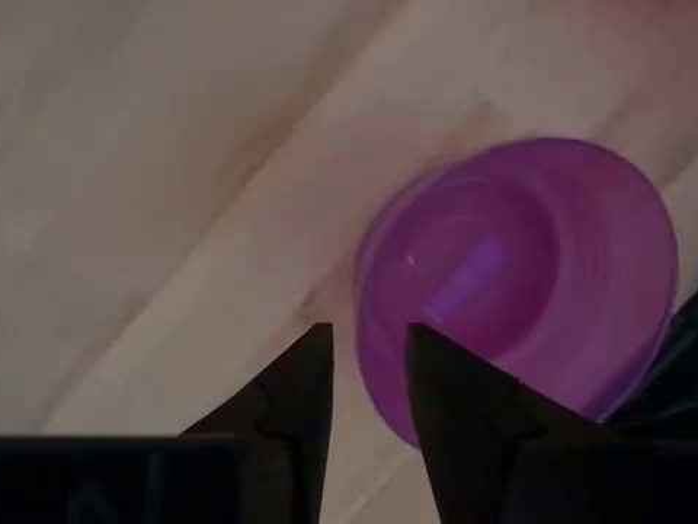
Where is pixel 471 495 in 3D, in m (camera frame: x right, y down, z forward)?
(0.018, 0.035, 0.070)

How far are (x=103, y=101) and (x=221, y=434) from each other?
5.55 inches

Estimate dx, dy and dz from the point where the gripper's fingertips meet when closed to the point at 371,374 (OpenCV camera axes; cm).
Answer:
(0.4, 2.7, 8.8)

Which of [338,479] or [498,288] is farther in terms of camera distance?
[338,479]

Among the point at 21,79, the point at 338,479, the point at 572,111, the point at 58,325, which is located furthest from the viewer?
the point at 338,479

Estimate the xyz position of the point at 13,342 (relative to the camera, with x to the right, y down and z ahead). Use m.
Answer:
(-0.126, 0.030, 0.170)

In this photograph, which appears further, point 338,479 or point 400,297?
point 338,479

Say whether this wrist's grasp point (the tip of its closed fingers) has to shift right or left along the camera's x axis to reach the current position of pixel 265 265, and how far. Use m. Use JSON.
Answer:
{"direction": "left", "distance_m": 0.039}

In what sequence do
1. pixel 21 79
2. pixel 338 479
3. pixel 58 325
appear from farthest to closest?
1. pixel 338 479
2. pixel 58 325
3. pixel 21 79

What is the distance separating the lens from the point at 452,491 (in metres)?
0.08

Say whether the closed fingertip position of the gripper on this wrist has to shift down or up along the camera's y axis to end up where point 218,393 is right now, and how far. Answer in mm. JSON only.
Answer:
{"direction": "down", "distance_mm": 36}

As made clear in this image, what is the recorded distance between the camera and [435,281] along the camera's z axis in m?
0.20

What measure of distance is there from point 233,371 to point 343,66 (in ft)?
0.42

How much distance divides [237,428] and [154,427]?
0.16 metres

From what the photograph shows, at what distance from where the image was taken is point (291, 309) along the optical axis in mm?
194

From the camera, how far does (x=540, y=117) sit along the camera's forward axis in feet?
0.65

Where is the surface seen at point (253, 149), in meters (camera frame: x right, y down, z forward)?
(-0.035, -0.041, 0.172)

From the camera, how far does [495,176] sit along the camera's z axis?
7.54 inches

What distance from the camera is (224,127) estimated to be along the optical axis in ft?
0.55

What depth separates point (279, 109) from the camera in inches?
6.71

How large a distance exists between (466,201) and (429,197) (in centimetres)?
1.6

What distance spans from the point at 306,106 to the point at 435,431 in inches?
5.03

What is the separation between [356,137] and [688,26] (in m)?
0.15

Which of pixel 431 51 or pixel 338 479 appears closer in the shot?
pixel 431 51

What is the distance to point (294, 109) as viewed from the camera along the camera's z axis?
17.2 cm

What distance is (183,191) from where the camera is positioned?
0.558 ft

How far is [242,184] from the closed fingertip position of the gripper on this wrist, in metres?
0.09
